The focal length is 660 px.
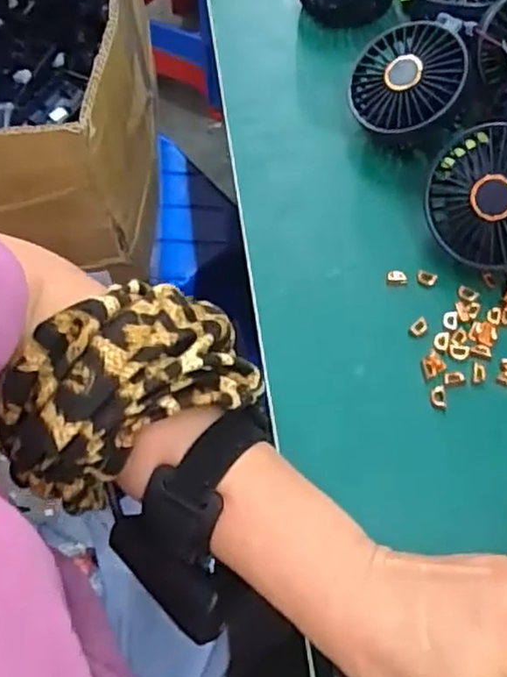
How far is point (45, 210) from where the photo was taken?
45.6 cm

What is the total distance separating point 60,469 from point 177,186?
0.493 metres

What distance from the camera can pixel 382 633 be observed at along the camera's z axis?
270 millimetres

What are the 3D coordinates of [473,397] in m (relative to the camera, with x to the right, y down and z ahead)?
(0.127, 0.032, 0.380)

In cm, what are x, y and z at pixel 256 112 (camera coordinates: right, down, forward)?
(0.3, -17.5, 49.6)

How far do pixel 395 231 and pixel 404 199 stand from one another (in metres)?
0.033

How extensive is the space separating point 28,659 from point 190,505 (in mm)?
84

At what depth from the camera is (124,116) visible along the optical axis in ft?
1.569

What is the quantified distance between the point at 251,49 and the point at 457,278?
0.876 feet

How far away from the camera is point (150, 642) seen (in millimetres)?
509

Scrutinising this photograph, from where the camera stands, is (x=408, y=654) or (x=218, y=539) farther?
(x=218, y=539)

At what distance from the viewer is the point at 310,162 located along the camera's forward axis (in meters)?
0.480

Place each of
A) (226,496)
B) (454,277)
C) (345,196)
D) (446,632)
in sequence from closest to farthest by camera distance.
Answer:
(446,632) < (226,496) < (454,277) < (345,196)

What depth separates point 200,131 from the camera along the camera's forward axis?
4.609 ft

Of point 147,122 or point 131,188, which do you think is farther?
point 147,122

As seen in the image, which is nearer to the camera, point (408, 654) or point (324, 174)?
point (408, 654)

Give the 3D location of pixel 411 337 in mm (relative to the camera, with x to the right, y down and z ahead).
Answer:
(97, -3, 399)

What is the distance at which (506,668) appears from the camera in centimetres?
25.3

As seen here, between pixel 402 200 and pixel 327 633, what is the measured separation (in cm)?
28.6

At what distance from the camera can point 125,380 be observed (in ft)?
0.987

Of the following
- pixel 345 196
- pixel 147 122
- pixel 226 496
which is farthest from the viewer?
pixel 147 122

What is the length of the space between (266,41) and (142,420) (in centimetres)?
37.5

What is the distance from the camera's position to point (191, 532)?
31.3 centimetres
